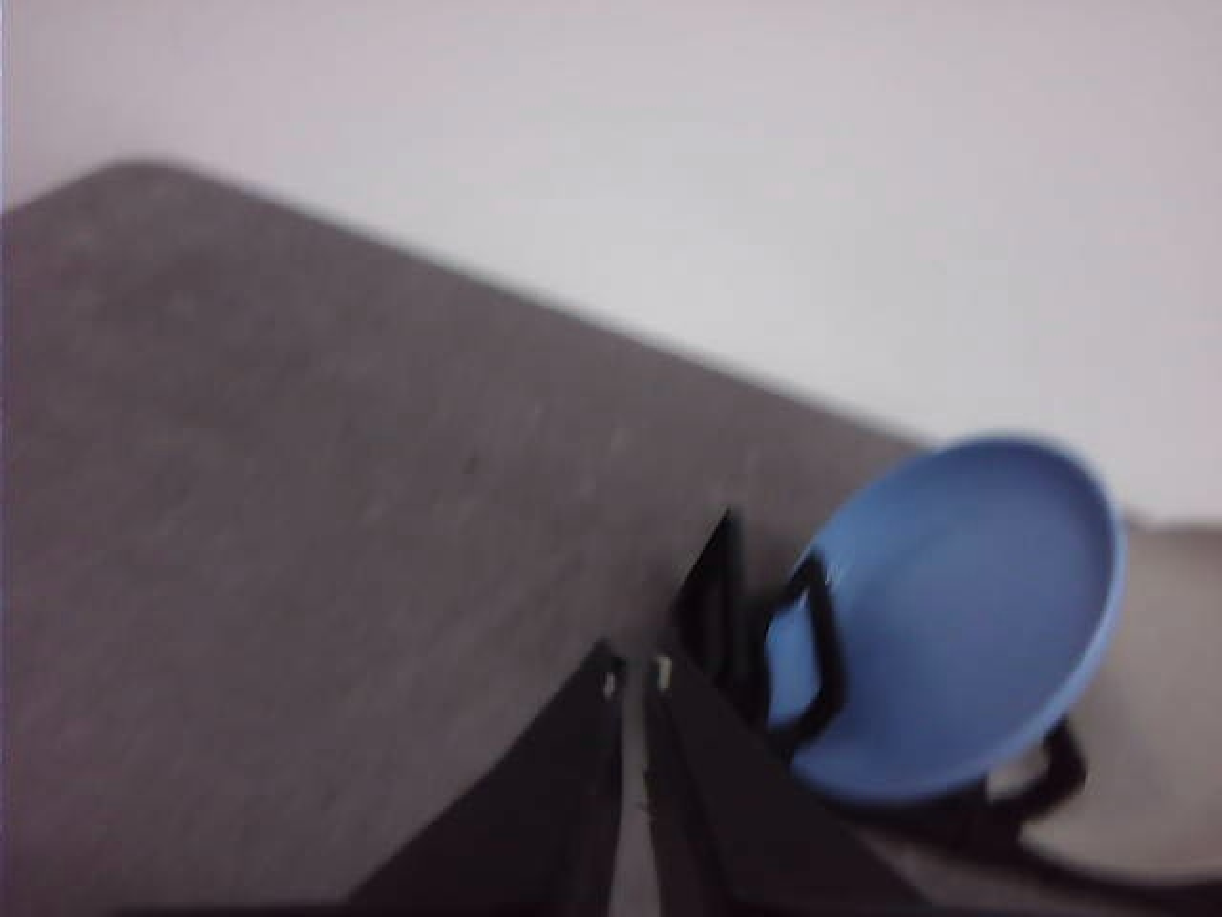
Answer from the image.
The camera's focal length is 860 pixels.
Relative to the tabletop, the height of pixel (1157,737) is 0.083 meters.
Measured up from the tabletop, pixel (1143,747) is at 0.077 meters.
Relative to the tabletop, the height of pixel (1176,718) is 0.094 meters.
